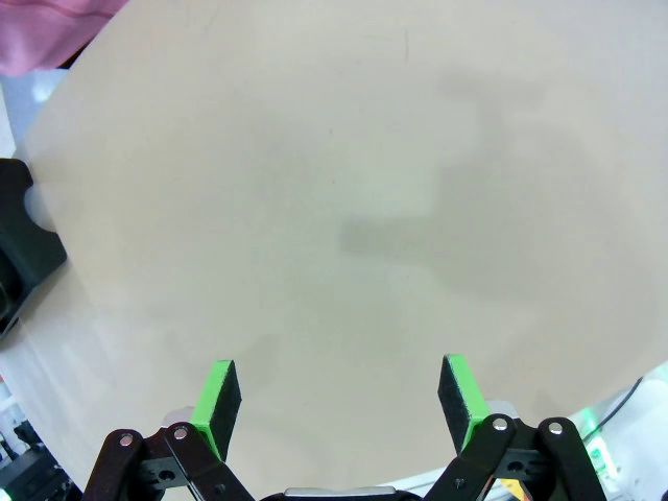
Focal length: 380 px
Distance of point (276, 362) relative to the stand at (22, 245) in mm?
331 mm
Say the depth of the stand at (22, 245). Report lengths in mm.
335 mm
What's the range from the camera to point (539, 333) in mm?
289 mm
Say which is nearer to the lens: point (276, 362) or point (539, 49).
point (539, 49)
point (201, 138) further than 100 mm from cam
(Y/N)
Y
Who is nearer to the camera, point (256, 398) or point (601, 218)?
point (601, 218)
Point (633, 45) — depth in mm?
210 mm
